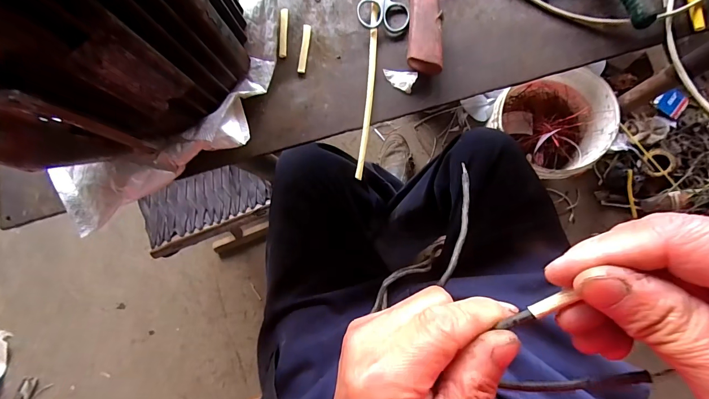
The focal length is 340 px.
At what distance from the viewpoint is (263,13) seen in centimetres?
31.3

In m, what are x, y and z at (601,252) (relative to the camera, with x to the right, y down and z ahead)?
(0.096, 0.021, 0.133)

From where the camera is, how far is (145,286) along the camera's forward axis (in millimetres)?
979

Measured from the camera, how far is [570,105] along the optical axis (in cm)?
82.0

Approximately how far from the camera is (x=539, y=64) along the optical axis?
12.38 inches

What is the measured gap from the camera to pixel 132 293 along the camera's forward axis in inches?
39.15

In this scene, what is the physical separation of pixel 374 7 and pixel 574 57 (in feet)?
0.623

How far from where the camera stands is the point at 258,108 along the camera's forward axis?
1.079ft

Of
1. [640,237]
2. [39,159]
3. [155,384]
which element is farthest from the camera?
[155,384]

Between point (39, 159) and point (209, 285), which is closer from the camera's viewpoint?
point (39, 159)

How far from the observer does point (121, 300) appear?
0.994 m

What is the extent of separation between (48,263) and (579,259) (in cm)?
131.9

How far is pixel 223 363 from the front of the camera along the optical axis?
0.942 metres

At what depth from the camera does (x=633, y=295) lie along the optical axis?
12.6 centimetres

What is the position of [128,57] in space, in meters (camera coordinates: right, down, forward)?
(-0.140, -0.088, 0.212)

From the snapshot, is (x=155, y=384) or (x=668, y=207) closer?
(x=668, y=207)

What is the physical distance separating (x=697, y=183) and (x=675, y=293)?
1027mm

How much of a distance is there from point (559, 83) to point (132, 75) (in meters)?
0.881

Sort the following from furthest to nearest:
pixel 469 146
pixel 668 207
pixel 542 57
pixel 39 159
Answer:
1. pixel 668 207
2. pixel 469 146
3. pixel 542 57
4. pixel 39 159

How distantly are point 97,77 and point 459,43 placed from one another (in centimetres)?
28.9

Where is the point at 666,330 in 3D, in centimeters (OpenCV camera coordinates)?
(11.1, 4.7, 12.1)

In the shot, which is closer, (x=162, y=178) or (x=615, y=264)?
(x=615, y=264)

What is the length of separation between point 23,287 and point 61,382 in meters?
0.303
